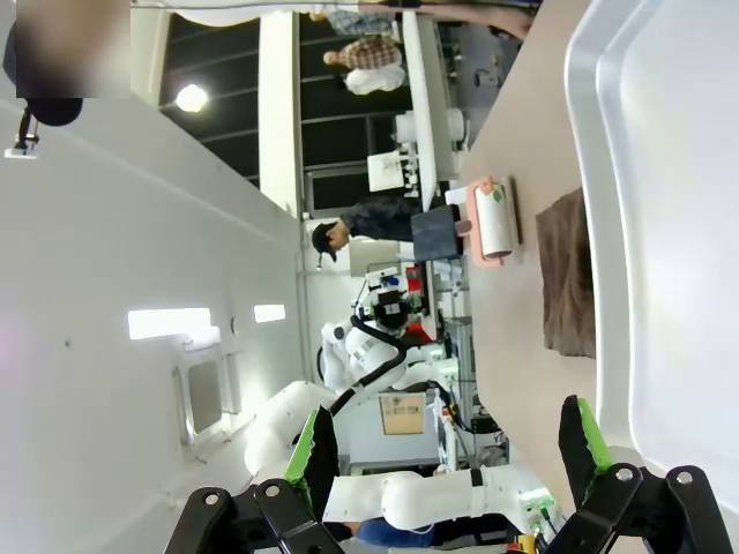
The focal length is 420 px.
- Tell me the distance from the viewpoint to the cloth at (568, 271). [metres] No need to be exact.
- ~0.38 metres
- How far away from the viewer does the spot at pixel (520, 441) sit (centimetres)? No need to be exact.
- ~64 centimetres
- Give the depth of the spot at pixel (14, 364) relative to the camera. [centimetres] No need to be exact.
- ~130 centimetres
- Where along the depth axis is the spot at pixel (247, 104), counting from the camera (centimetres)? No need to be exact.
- ~570 centimetres
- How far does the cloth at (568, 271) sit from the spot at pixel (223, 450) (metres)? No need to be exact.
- ~3.27 metres
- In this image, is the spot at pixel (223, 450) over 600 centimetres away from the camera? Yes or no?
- no
